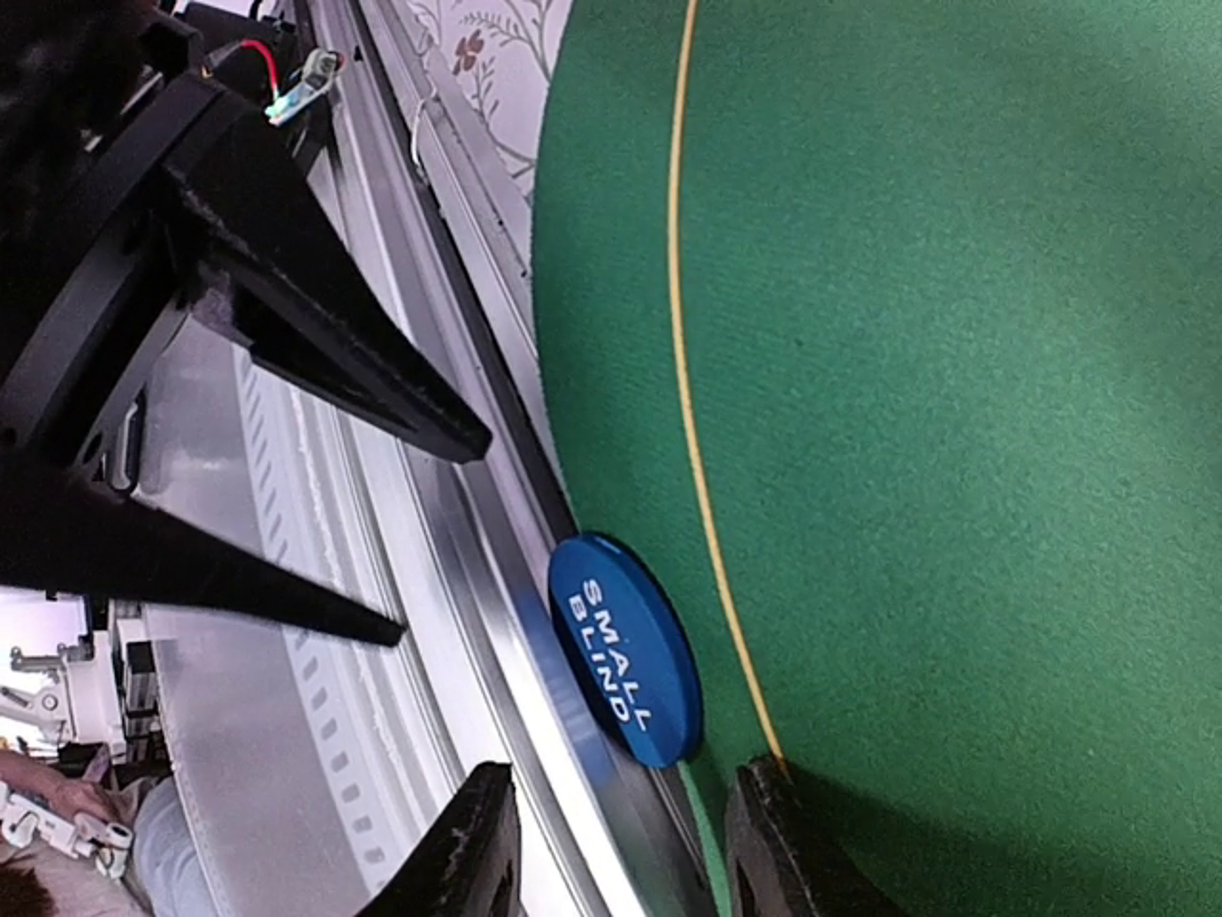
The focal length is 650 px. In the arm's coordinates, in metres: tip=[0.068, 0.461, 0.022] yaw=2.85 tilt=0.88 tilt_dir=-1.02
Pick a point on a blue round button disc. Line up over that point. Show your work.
Blue round button disc: at (617, 625)
Where the gripper would land: (673, 764)
Offset right in the picture ≈ -0.010 m
Offset up in the picture ≈ 0.024 m
Picture right, in the arm's axes = (cos(yaw), sin(yaw)) = (cos(2.85), sin(2.85)) = (-0.958, 0.287)
Picture up, in the arm's axes = (-sin(yaw), cos(yaw)) = (-0.287, -0.958)
Move = offset right * picture right + offset up * picture up = -0.010 * (-0.958, 0.287) + 0.024 * (-0.287, -0.958) = (0.003, -0.026) m
Goal = tip + move = (0.068, 0.461) + (0.003, -0.026) = (0.071, 0.435) m
Length of the move = sqrt(0.003^2 + (-0.026)^2) = 0.026 m
Lined up to begin with (within 0.02 m)? 0.026 >= 0.02, so no
